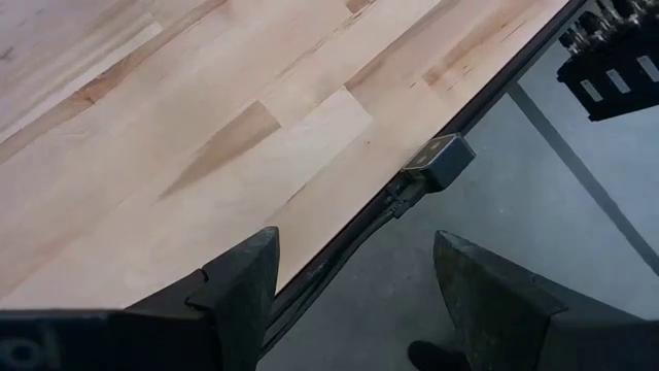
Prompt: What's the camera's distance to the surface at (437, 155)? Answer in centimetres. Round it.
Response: 27 centimetres.

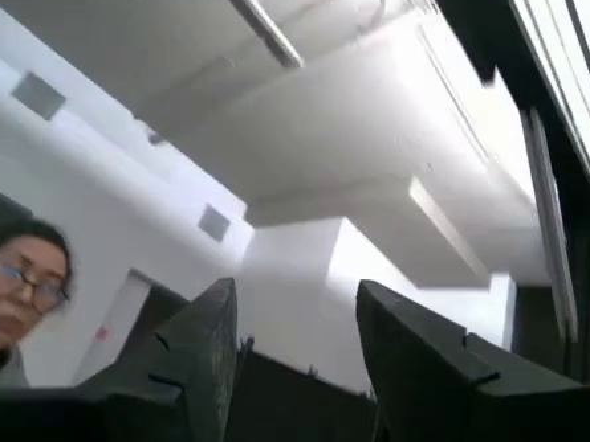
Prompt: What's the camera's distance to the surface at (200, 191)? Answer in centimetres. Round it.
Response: 356 centimetres.

